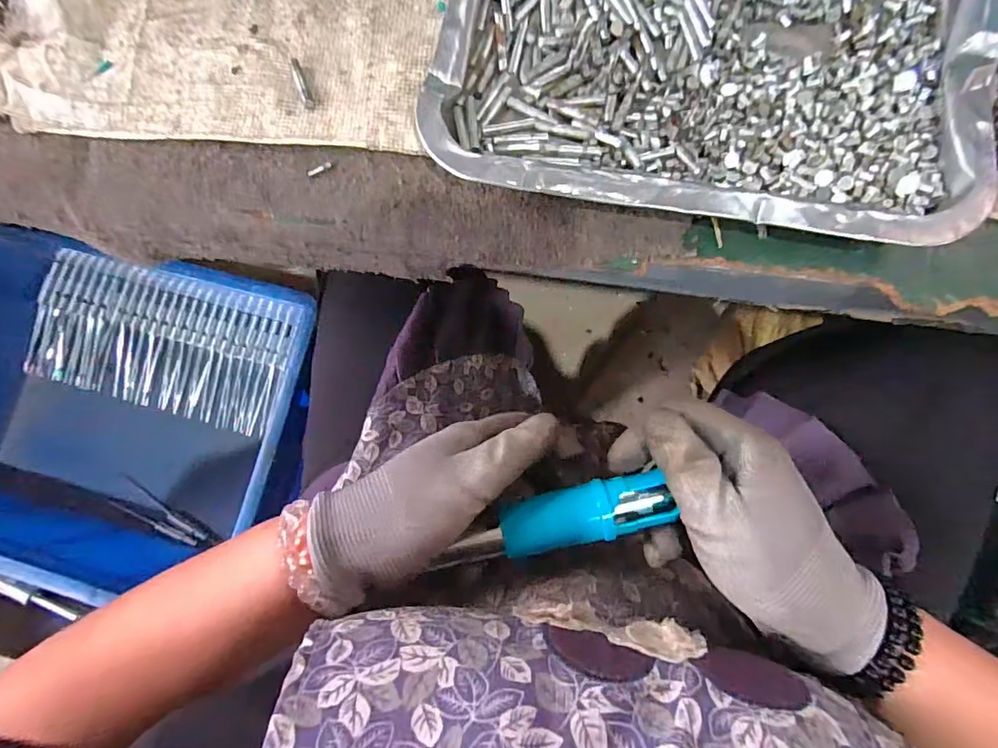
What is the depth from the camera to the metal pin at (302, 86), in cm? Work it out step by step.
Opposite edges: (291, 58), (312, 109)
True size parallel to the image plane ≈ 2.9 cm
Apparent size = √((312 - 291)² + (109 - 58)²) = 55 px
Focal length ≈ 500 px
Depth = focal length · true size / apparent size = 500 · 2.9 / 55 = 26.4 cm
